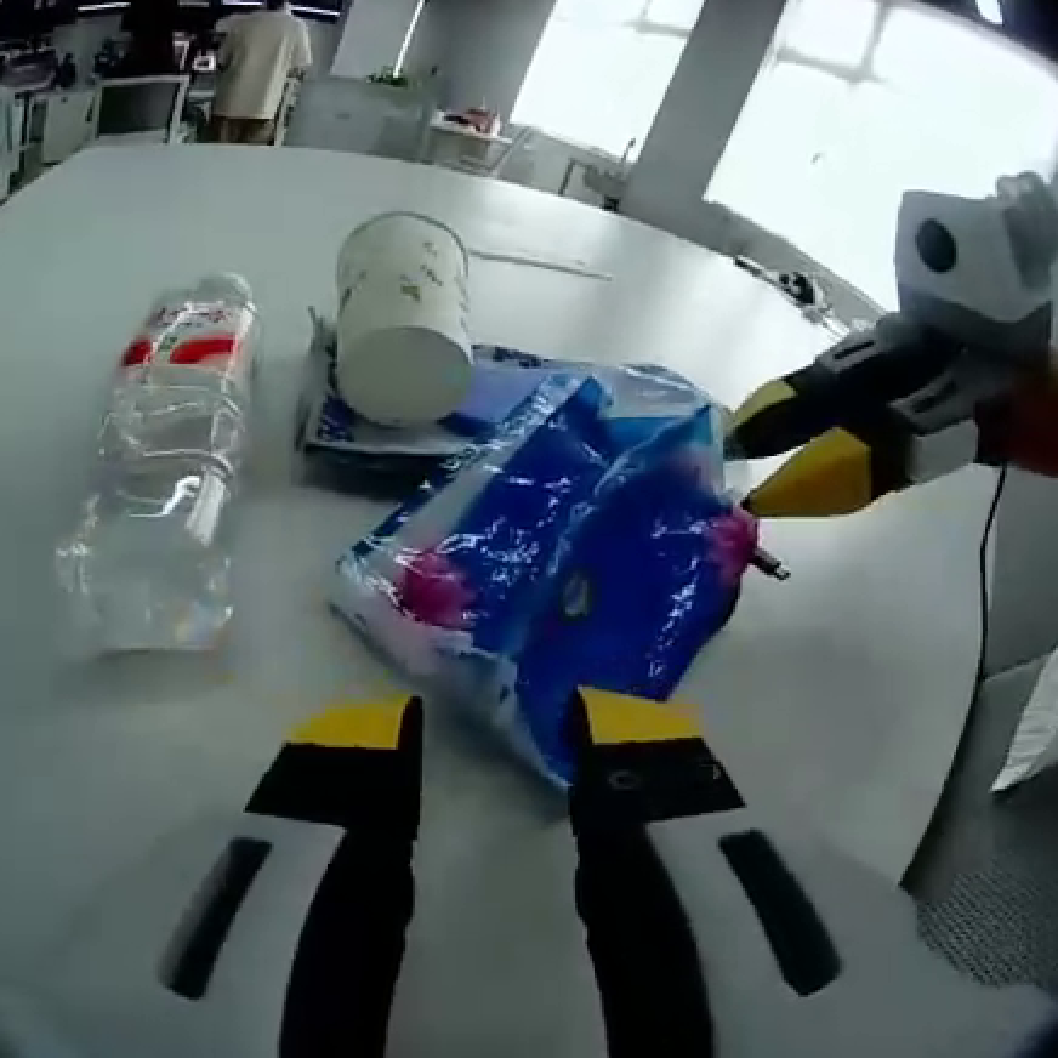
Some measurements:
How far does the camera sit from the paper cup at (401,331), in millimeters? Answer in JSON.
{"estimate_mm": 175}
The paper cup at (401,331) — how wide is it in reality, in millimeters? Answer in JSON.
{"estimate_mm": 50}
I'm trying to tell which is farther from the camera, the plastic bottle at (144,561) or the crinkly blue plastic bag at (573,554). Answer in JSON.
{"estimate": "crinkly blue plastic bag"}
